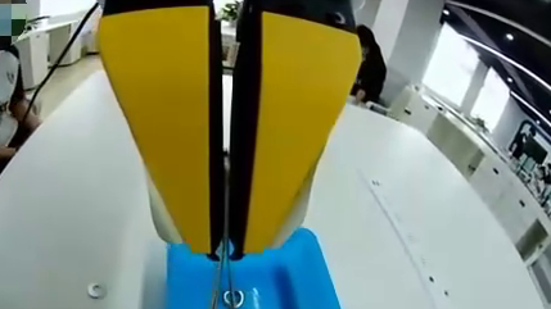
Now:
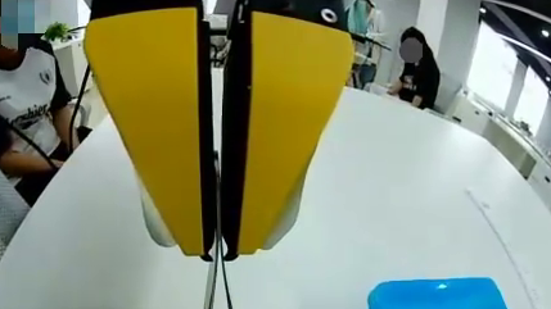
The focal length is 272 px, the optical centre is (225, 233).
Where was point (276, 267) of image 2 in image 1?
[138, 224]
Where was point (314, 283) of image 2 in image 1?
hidden
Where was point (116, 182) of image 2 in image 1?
[45, 171]
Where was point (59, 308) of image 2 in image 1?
[3, 253]
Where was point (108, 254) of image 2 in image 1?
[35, 219]
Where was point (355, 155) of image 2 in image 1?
hidden
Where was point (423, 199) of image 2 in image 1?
hidden
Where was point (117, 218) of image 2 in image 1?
[43, 196]
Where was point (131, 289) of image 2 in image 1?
[46, 239]
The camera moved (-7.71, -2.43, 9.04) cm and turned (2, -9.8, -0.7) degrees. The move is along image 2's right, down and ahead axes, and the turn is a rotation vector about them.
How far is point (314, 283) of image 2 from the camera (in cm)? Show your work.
Same point in image 1: hidden, so can't triangulate
Depth ≈ 17.8 cm
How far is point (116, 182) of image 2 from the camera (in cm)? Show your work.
Same point in image 1: (45, 171)
Lens distortion: too large to triangulate
Depth ≈ 24.4 cm
